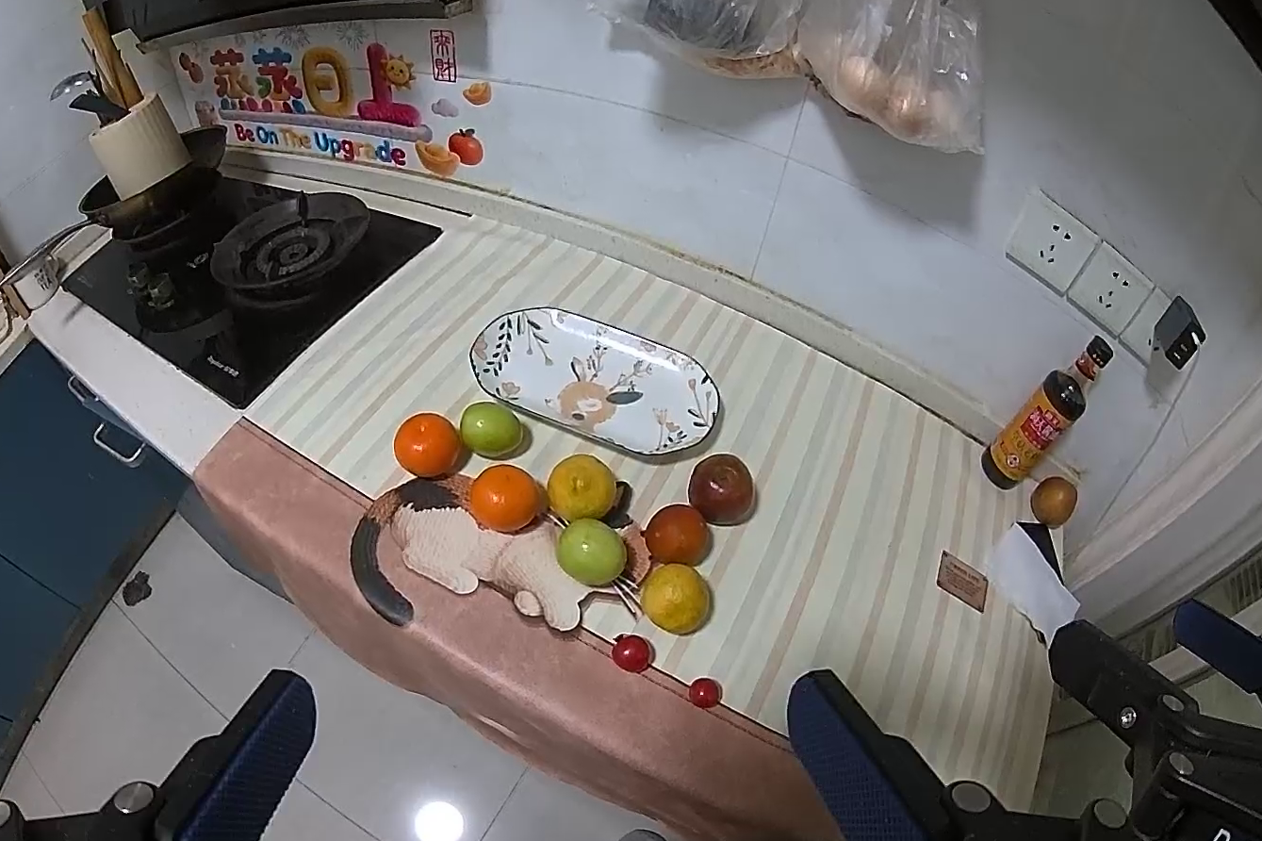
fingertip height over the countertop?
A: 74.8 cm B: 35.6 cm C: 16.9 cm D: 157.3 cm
B

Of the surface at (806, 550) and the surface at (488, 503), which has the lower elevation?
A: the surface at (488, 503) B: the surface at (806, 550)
B

